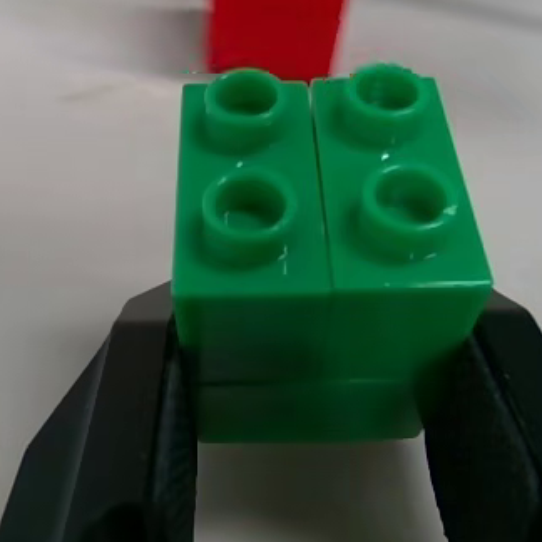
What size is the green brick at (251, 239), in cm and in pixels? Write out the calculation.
Physical size ~ 3.9 cm
Edge pixels: (251, 71), (251, 382)
Size in the image = 382 - 71 = 311 px
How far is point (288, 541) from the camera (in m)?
0.09
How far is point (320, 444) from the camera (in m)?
0.09
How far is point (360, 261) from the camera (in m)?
0.07
